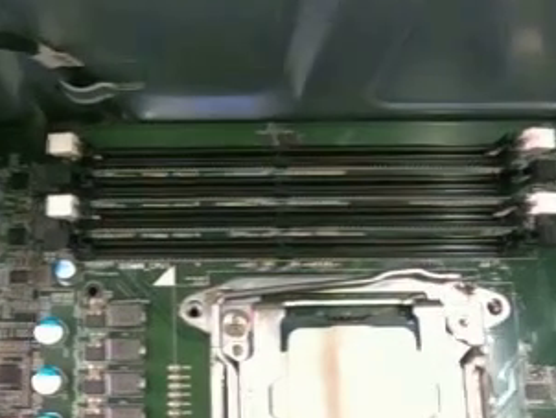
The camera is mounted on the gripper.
The picture puts the cpu cover at pixel column 247, row 406 at a depth of 216 mm.
Of the spot at pixel column 273, row 170 and the spot at pixel column 453, row 0, the more remote from the camera is the spot at pixel column 273, row 170.
The direct distance between the cpu cover at pixel column 247, row 406 and the spot at pixel column 273, row 170 works out to 76 mm.
The estimated depth of the spot at pixel column 297, row 81 from the camera is 227 mm.
